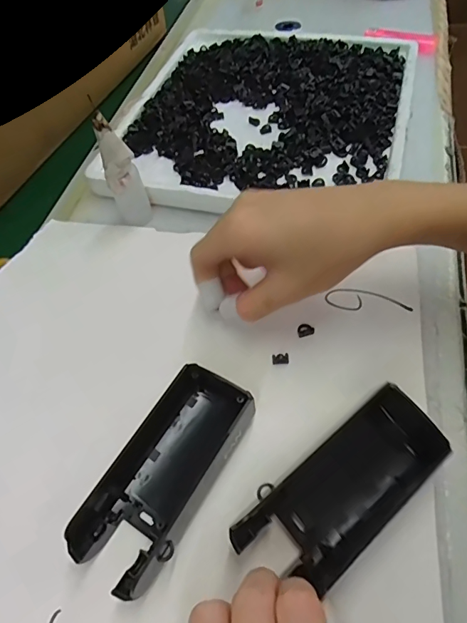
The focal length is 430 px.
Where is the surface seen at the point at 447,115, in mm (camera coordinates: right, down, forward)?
(203, -186, 408)

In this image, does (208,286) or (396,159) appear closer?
(208,286)

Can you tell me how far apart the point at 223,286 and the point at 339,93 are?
0.251 meters

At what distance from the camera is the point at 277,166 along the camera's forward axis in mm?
354

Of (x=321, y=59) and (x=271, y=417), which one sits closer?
(x=271, y=417)

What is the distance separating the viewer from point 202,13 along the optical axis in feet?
1.877

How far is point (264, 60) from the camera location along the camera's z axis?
0.444 meters

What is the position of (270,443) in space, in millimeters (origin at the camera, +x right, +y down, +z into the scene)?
(20, 73, 236)

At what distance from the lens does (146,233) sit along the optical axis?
34.5cm

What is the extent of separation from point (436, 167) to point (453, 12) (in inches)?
51.30

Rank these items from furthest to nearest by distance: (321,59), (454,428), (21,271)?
1. (321,59)
2. (21,271)
3. (454,428)

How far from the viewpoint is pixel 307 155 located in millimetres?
356

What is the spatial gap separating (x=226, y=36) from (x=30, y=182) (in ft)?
0.891

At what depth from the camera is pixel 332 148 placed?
14.22 inches

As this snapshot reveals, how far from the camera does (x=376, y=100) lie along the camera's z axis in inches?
15.49

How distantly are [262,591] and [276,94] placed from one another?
402mm

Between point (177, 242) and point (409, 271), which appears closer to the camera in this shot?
point (409, 271)

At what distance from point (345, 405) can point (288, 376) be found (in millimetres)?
37

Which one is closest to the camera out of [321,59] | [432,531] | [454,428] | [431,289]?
[432,531]

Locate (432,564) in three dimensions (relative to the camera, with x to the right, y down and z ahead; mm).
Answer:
(94, 119, 203)

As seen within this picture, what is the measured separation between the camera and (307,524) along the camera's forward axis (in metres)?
0.212

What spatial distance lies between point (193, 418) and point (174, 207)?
0.182 metres

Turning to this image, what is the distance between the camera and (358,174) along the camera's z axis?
34.5cm
